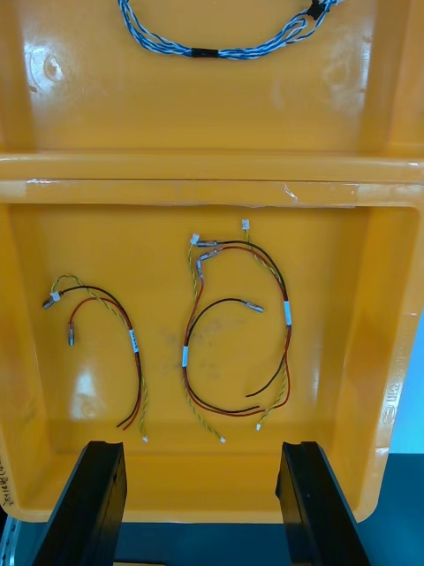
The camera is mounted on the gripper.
Of point column 381, row 187 and point column 179, row 450, the shallower in depth is point column 381, row 187.
From point column 179, row 450 to point column 103, row 287 it is 19.6 centimeters.
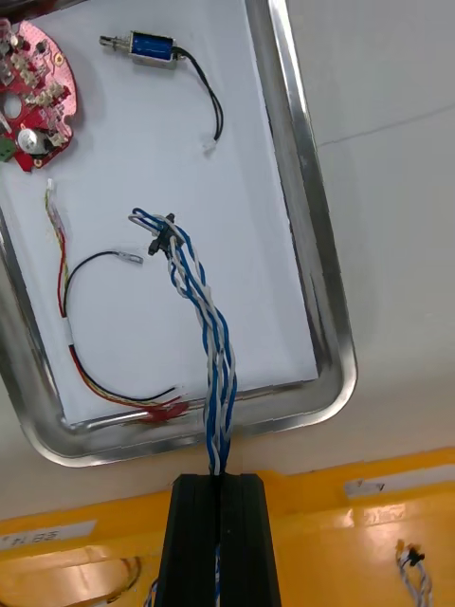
Of point column 230, row 331 and point column 24, row 579, the shallower in depth is point column 230, row 331.
From point column 407, row 477 to point column 407, row 480 it is 0.6 centimeters.
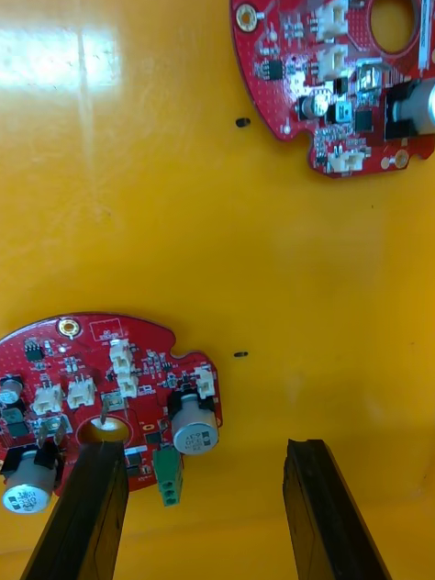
Of the red circuit board at pixel column 98, row 402 and point column 239, row 457, the shallower in depth is the red circuit board at pixel column 98, row 402.
From point column 291, row 389 to the red circuit board at pixel column 98, row 402 it is 7.9 centimeters.
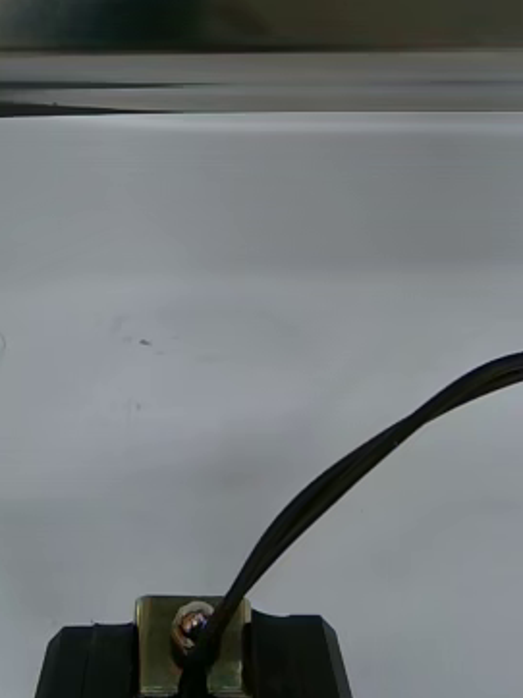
From point column 83, row 378 to point column 408, row 571 it is 7.5 centimeters.
